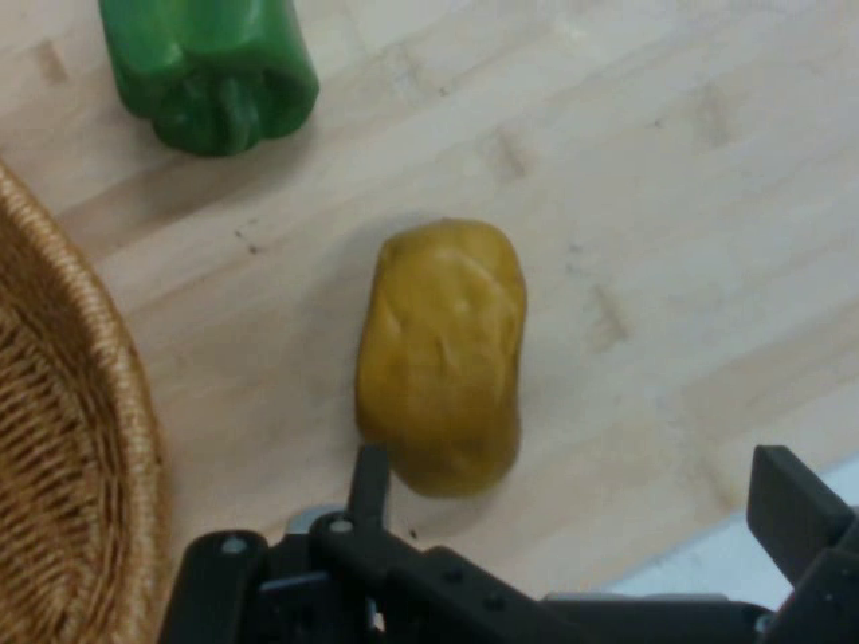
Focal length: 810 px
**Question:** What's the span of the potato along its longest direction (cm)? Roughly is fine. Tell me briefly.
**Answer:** 9 centimetres end to end.

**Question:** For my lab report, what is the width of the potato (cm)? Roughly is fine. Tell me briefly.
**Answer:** Roughly 5 centimetres.

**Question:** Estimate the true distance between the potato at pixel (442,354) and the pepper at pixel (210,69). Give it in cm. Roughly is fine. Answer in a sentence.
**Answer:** I get 12 centimetres.

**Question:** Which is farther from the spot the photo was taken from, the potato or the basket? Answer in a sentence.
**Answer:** My answer is the basket.

